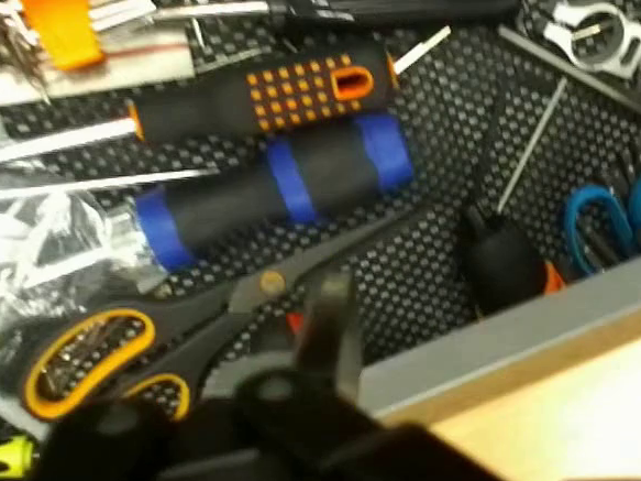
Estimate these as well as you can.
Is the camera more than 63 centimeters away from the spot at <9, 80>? no
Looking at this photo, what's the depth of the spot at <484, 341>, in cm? Around 35.4 centimeters.
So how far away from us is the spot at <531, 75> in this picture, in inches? 16.2 inches from the camera.
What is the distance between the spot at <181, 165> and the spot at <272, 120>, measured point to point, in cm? About 5.0 centimeters, straight-line.
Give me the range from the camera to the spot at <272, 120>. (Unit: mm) Approximately 370 millimeters.
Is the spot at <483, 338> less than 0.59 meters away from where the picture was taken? yes
